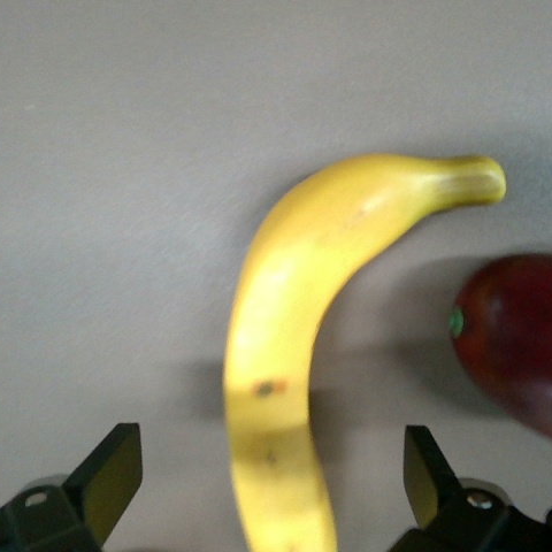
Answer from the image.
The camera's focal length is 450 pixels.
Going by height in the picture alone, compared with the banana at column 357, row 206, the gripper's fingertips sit lower.
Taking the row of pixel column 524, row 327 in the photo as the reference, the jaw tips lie below it.
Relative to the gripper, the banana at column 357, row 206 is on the right.
